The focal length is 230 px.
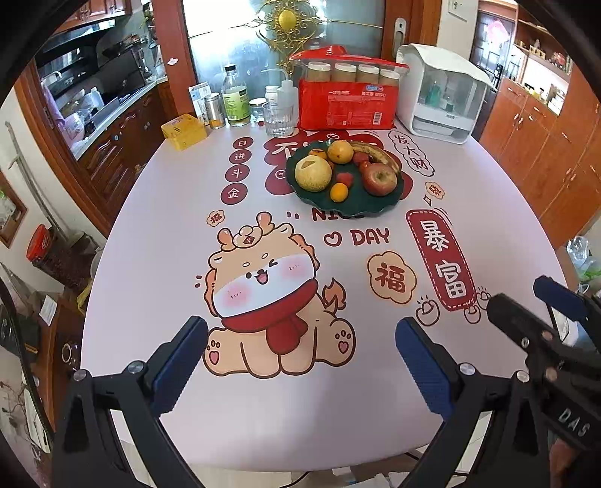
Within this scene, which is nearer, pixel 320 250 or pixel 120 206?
pixel 320 250

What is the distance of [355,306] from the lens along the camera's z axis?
1.034 ft

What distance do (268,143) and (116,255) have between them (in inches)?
17.81

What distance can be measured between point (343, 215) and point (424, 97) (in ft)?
1.631

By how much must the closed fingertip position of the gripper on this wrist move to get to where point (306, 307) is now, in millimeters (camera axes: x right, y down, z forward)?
(11, 39, 186)

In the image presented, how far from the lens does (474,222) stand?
398mm

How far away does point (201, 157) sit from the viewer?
0.526m

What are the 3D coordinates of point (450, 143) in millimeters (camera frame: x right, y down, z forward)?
(501, -369, 579)

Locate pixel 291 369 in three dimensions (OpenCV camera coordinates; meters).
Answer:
(-0.010, 0.147, 0.271)

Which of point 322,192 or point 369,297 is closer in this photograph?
point 369,297

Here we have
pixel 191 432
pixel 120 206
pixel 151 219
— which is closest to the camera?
pixel 191 432

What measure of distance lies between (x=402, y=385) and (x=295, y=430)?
0.498 ft

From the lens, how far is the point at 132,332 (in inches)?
11.41

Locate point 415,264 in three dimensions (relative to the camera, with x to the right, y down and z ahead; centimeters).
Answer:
(19.3, 1.6, 34.9)

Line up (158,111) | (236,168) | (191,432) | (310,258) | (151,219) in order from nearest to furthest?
(191,432)
(310,258)
(151,219)
(236,168)
(158,111)

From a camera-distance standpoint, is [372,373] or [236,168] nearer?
[372,373]

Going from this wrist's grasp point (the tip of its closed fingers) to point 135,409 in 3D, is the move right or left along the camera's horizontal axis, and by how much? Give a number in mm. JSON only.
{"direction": "left", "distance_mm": 49}

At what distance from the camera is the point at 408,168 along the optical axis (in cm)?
48.7

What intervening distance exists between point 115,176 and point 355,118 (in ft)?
4.846

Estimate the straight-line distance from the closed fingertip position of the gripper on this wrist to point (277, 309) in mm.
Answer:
191

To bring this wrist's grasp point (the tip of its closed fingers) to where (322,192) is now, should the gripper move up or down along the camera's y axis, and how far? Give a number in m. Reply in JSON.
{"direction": "up", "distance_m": 0.152}

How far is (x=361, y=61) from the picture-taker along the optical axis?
41.9 cm

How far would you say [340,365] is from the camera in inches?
10.70

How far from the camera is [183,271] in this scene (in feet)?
1.146

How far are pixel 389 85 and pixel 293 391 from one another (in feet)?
2.315

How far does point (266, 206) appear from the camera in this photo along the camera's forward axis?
1.376 ft

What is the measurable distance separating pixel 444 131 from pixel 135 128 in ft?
6.299
